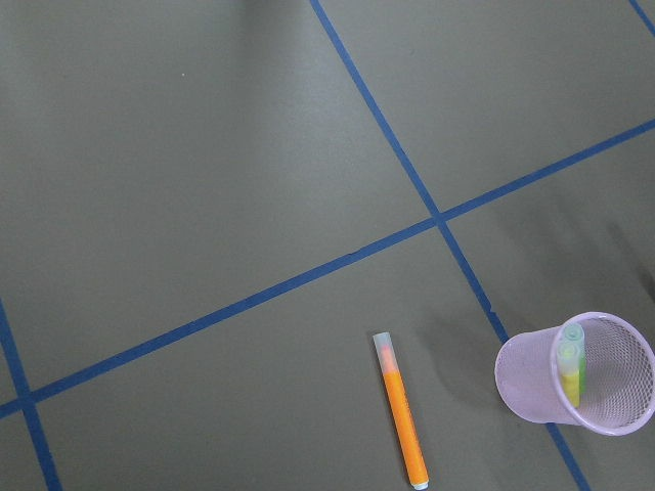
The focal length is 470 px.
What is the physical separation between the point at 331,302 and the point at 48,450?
26.0 cm

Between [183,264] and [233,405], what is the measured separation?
13.3 centimetres

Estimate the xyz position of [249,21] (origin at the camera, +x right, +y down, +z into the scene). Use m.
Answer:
(-0.085, -0.246, 0.517)

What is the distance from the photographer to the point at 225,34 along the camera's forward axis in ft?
1.668

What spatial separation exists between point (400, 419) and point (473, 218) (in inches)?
8.41

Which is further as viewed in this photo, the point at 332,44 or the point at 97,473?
the point at 332,44

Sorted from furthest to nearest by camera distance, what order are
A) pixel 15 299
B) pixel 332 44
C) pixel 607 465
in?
pixel 332 44 > pixel 607 465 > pixel 15 299

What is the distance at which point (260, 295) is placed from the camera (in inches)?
17.15

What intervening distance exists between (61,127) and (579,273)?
0.534 metres

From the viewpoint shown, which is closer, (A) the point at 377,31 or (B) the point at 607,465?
(B) the point at 607,465

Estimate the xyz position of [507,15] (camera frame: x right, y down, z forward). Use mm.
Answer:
(216, -279, 571)

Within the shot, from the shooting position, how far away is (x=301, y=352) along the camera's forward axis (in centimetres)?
42.6

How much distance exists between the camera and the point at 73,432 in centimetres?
38.4

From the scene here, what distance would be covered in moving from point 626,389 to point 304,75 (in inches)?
16.47

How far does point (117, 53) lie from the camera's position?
1.588 feet

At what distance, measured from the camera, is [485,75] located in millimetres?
541

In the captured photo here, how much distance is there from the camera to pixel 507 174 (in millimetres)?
509

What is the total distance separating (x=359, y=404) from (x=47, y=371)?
0.869 ft

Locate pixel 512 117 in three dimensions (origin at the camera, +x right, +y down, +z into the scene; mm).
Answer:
(206, -146, 531)

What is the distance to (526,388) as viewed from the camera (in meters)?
0.396

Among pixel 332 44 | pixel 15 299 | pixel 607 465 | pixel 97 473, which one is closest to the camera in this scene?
pixel 97 473

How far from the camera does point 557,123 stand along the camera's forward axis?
1.763 ft
